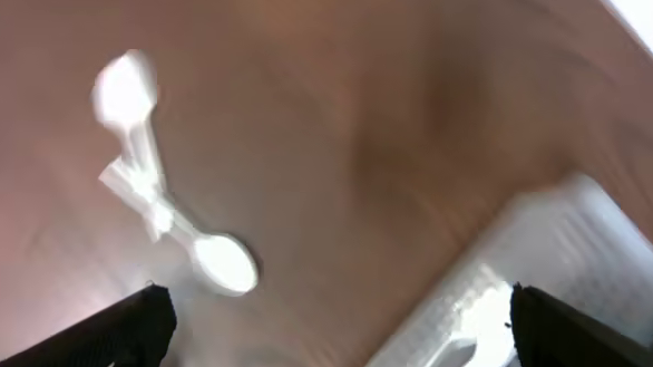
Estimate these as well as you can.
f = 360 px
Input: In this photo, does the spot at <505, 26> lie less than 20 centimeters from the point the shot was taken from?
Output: No.
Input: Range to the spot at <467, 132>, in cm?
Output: 37.7 centimeters.
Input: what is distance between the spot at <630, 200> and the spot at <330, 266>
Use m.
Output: 0.356 meters.
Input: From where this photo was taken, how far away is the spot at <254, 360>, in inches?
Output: 13.4 inches.
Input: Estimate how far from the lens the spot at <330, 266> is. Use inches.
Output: 13.9 inches.
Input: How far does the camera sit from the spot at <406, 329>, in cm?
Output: 36.1 centimeters.
